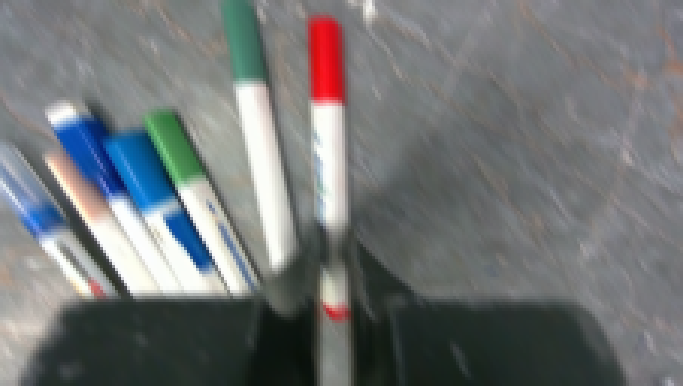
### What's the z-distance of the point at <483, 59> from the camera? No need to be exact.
14 cm

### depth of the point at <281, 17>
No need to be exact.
14 cm

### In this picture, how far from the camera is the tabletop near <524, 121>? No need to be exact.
15 cm

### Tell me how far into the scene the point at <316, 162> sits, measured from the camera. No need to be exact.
14 cm

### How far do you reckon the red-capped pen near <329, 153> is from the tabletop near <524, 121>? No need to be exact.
8 cm

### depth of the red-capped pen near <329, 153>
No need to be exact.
14 cm

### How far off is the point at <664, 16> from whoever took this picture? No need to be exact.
14 cm

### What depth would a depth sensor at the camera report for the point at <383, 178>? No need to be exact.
15 cm

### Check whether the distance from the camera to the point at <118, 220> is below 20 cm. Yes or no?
yes

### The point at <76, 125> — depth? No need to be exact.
13 cm

